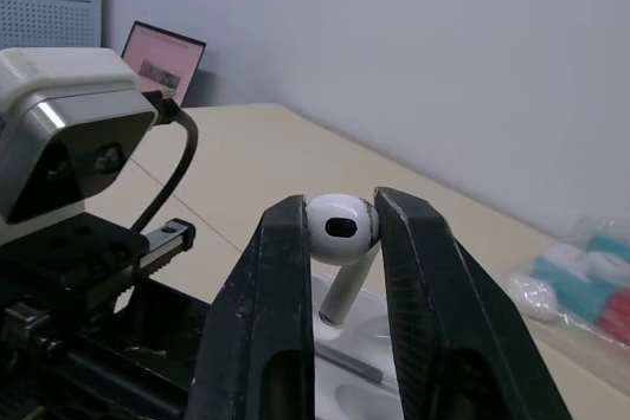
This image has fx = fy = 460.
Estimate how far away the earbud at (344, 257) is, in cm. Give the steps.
Physical size ≈ 1.2 cm
Opposite edges: (319, 261), (374, 254)
Size in pixels = √((374 - 319)² + (261 - 254)²) = 55 px
Depth = focal length · physical size / size in pixels = 460 · 1.2 / 55 = 10.0 cm
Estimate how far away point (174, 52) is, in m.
0.952
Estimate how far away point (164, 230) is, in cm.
18.9
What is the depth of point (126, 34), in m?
1.133
